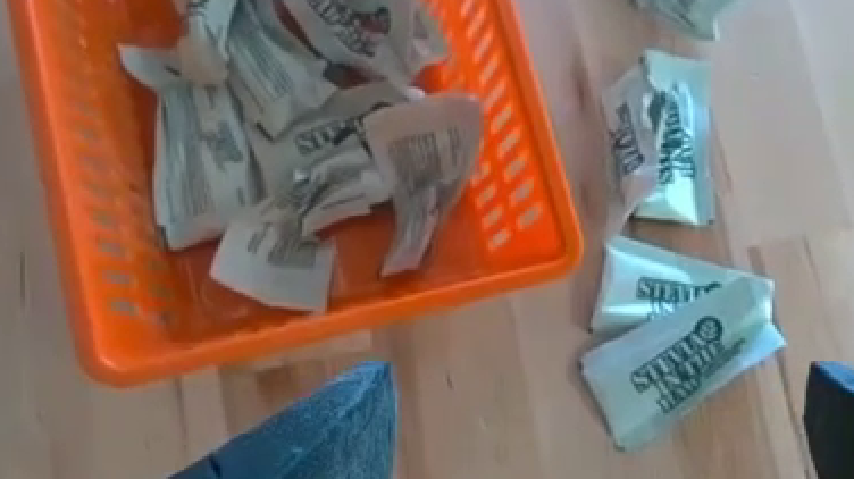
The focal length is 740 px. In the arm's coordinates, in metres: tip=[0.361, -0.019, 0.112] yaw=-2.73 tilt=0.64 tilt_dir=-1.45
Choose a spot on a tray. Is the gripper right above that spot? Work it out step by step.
Tray: pixel (78, 284)
Spot straight below the gripper: (490, 420)
Error right in the picture ≈ -0.095 m
Error up in the picture ≈ 0.024 m
Picture right, in the arm's axes = (cos(yaw), sin(yaw)) = (cos(-2.73), sin(-2.73)) = (-0.916, -0.400)
Picture up, in the arm's axes = (-sin(yaw), cos(yaw)) = (0.400, -0.916)
Move = error right * picture right + error up * picture up = -0.095 * (-0.916, -0.400) + 0.024 * (0.400, -0.916) = (0.097, 0.016) m
Target = tip + move = (0.361, -0.019) + (0.097, 0.016) = (0.458, -0.003) m
Distance to move = sqrt(0.097^2 + 0.016^2) = 0.098 m
Lined up (within 0.02 m)? 0.098 >= 0.02, so no
